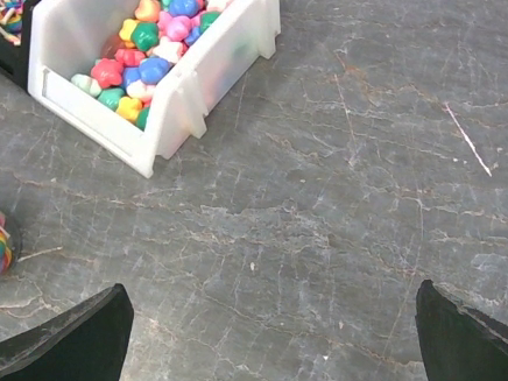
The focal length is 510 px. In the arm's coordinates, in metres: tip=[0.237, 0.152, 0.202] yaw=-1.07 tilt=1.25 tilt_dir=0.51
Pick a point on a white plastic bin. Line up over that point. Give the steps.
White plastic bin: at (85, 7)
Going straight down, the gripper lands at: (287, 368)
Gap right in the image ≈ -0.143 m
Gap up in the image ≈ 0.249 m
Image right, in the arm's axes = (cos(yaw), sin(yaw)) = (cos(-1.07), sin(-1.07)) = (0.480, -0.877)
Image up, in the arm's axes = (-sin(yaw), cos(yaw)) = (0.877, 0.480)
Move = gap right × image right + gap up × image up = -0.143 × (0.480, -0.877) + 0.249 × (0.877, 0.480) = (0.150, 0.245) m
New position = tip + move = (0.237, 0.152) + (0.150, 0.245) = (0.387, 0.397) m
Length of the move = √(0.150² + 0.245²) = 0.287 m
Lined up already (within 0.02 m)? 0.287 ≥ 0.02, so no
